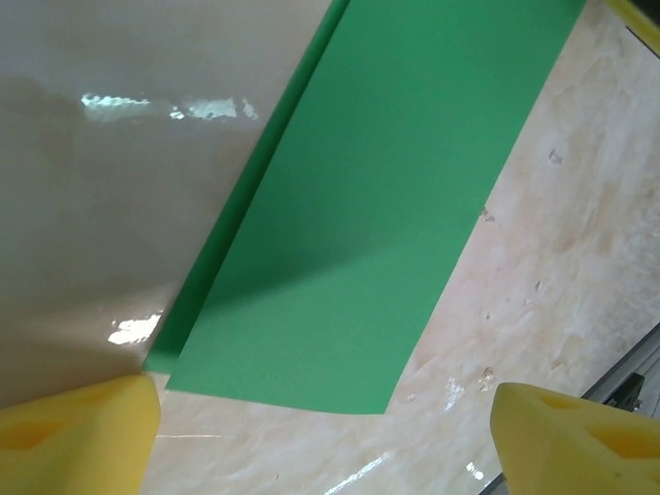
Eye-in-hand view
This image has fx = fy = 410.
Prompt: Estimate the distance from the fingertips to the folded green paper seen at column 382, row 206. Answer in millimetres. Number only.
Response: 60

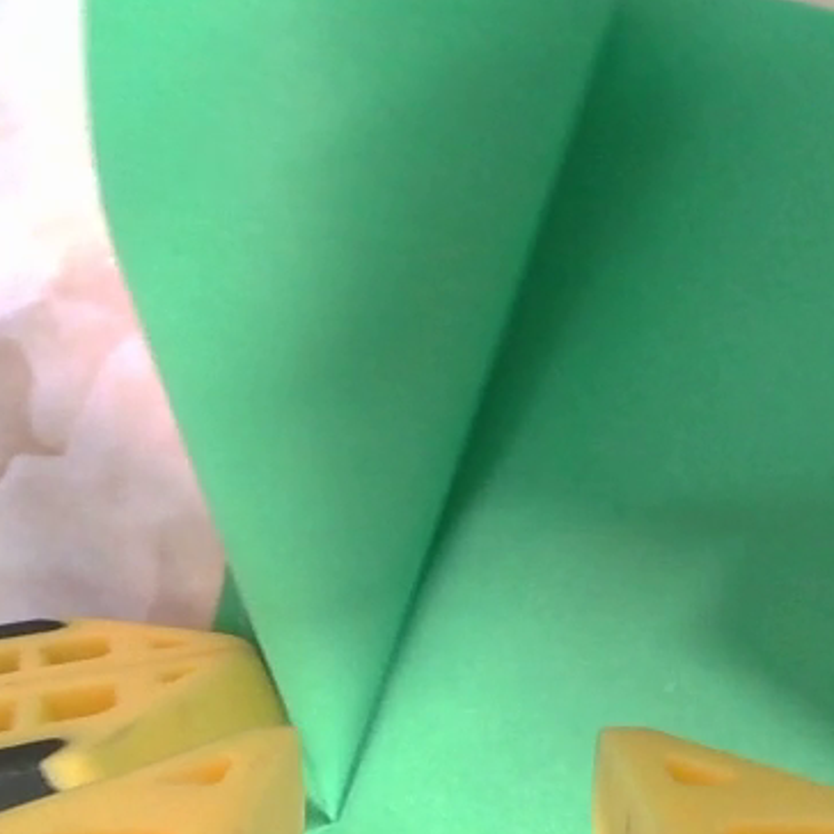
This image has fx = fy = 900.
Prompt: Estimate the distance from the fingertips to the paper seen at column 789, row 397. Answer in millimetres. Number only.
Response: 54

